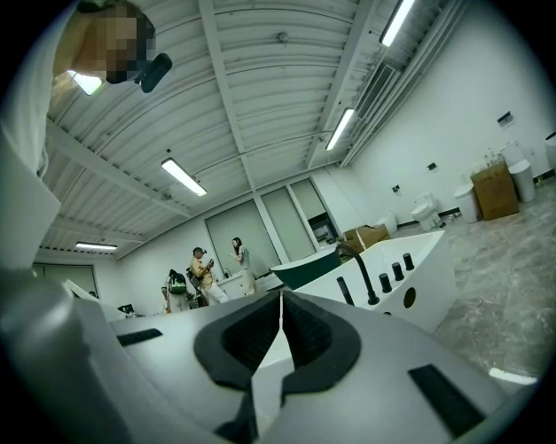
Guess how far pixel (204, 264) is from the lens. Roughly is fine. Reply in plain English.
Answer: Looks like 3.3 m.
how far away is pixel (204, 264) from pixel (236, 166)
Roughly is fine. Reply in plain English.
Answer: Straight line: 2.6 m.
I'd like to know the distance between pixel (263, 252) and pixel (380, 136). Roughly is fine. Reply in plain English.
Answer: Close to 4.3 m.
Camera-to-pixel (307, 223) range? Roughly is fine. Reply in plain English.
Answer: 3.6 m or so.
is pixel (236, 166) more distant from the lens than pixel (263, 252)
(yes/no)
Answer: No
